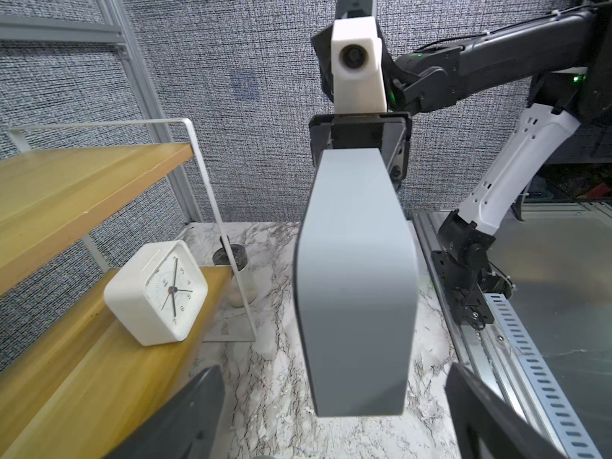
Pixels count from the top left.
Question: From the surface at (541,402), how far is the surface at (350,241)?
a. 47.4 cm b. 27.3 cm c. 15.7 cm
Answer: a. 47.4 cm

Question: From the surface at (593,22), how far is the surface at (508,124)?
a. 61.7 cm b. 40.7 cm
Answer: b. 40.7 cm

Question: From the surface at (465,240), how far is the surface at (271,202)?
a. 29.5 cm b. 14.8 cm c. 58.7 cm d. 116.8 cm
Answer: c. 58.7 cm

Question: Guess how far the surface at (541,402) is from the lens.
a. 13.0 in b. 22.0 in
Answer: a. 13.0 in

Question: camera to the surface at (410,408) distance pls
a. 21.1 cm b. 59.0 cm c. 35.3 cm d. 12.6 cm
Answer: c. 35.3 cm

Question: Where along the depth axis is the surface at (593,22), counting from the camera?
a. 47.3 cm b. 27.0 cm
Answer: b. 27.0 cm

